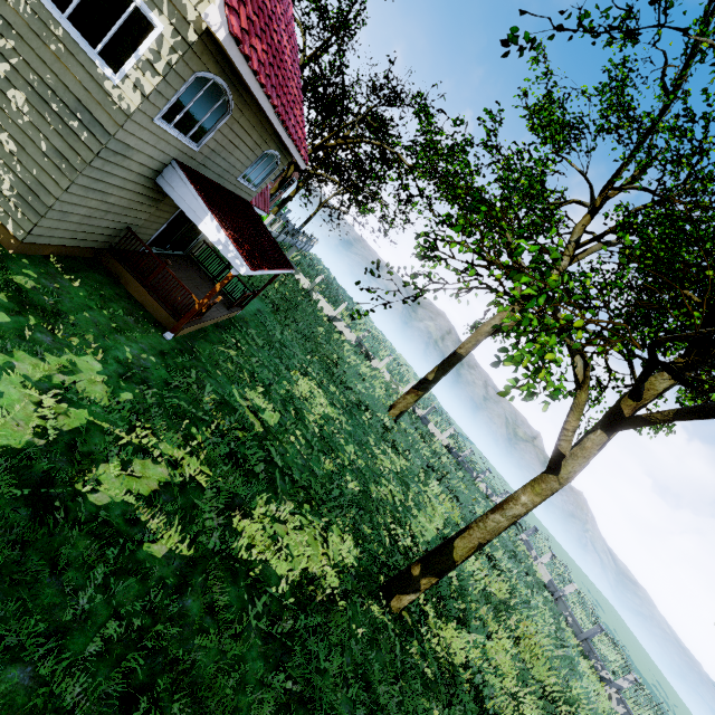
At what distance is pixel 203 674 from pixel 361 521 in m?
7.38

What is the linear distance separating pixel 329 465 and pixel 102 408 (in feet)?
25.7

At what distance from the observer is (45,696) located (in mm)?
3725

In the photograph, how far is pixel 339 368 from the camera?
22953mm

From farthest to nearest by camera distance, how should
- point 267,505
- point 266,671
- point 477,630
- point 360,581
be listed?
point 477,630 → point 360,581 → point 267,505 → point 266,671

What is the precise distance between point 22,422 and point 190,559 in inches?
136

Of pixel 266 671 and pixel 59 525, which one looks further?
pixel 266 671

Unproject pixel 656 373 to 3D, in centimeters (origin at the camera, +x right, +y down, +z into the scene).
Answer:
(810, 44, 970)

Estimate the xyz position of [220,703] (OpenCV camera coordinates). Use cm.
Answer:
(-196, 496, 513)

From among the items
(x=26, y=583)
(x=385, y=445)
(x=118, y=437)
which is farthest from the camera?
(x=385, y=445)

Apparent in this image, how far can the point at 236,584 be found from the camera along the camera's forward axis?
6.62 metres

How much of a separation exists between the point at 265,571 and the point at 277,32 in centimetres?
1378

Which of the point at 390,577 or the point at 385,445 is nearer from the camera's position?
the point at 390,577

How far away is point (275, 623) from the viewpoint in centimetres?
674

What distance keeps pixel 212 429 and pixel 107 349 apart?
2.98 m

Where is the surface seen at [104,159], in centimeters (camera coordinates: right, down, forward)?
(-518, -406, 732)

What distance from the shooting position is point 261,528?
8117 millimetres

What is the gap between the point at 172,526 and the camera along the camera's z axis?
6.38m

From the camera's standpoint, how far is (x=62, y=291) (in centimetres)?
804

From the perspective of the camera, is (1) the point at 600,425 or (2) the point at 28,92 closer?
(2) the point at 28,92

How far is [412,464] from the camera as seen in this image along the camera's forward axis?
22.5m

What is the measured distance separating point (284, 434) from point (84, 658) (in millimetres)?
7745

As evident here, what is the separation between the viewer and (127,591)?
16.8 feet
